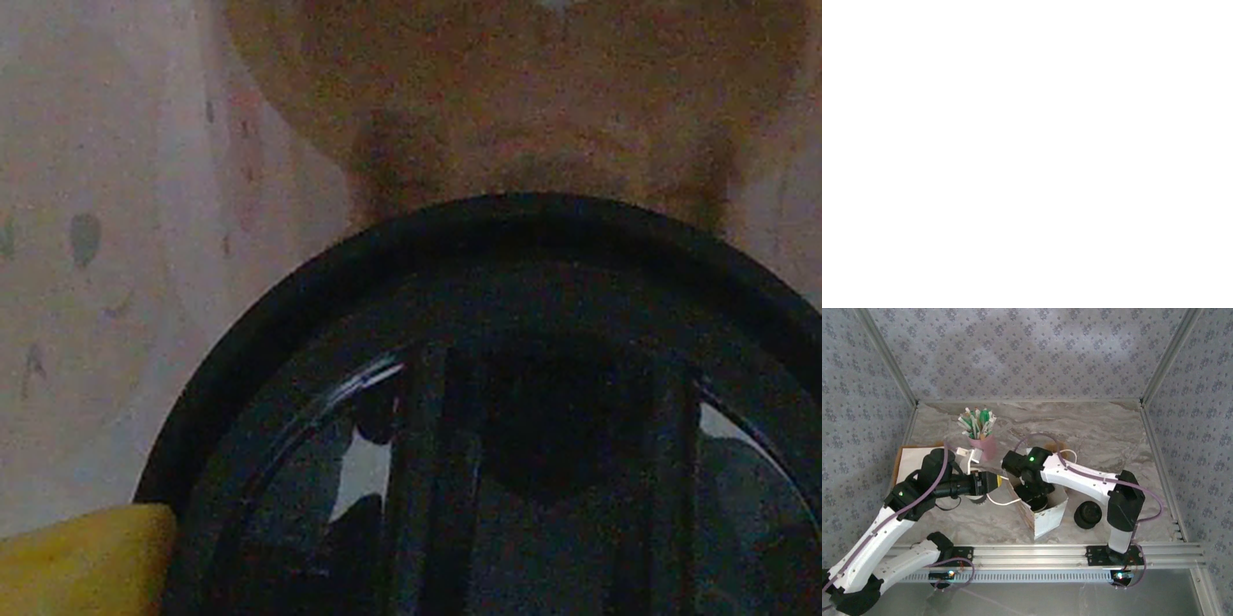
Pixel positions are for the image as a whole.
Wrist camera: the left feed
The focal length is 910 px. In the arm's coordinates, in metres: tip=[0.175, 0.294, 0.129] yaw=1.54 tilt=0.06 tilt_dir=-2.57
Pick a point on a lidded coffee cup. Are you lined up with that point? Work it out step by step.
Lidded coffee cup: at (531, 455)
Where the gripper would land: (531, 542)
Error right in the picture ≈ 0.000 m
Error up in the picture ≈ 0.012 m
Picture right, in the arm's axes = (cos(yaw), sin(yaw)) = (cos(1.54), sin(1.54)) = (0.031, 1.000)
Picture up, in the arm's axes = (-sin(yaw), cos(yaw)) = (-1.000, 0.031)
Move = error right × picture right + error up × picture up = 0.000 × (0.031, 1.000) + 0.012 × (-1.000, 0.031) = (-0.012, 0.000) m
New position = tip + move = (0.175, 0.294) + (-0.012, 0.000) = (0.163, 0.294) m
Length of the move = √((-0.012)² + 0.000²) = 0.012 m
Lined up (within 0.02 m)? 0.012 < 0.02, so yes
